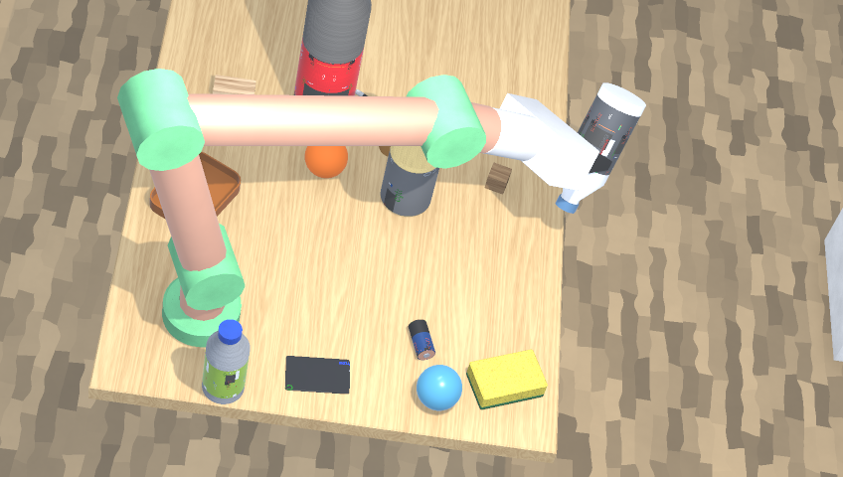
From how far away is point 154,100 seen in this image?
6.753 feet

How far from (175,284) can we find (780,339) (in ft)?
4.79

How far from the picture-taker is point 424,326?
2.48 metres

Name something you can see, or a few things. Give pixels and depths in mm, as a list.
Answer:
- sponge [506,379]: 2444 mm
- block [498,178]: 2647 mm

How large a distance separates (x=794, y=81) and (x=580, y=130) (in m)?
1.56

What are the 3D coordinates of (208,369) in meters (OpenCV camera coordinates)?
(-0.273, 0.167, 2.340)

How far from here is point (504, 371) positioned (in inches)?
96.48

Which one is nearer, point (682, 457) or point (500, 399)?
point (500, 399)

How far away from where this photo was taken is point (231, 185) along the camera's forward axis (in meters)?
2.60

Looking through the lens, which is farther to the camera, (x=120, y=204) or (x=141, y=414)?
(x=120, y=204)

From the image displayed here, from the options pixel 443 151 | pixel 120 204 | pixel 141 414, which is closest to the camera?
pixel 443 151

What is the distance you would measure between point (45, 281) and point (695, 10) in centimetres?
155.2

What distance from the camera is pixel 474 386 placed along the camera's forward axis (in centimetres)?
244.8

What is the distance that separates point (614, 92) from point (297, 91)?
0.49 meters

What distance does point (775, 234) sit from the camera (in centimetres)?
364.0

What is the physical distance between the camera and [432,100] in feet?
7.40

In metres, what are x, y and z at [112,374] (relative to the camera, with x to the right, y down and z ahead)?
(-0.404, 0.178, 2.390)

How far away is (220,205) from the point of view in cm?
255.5
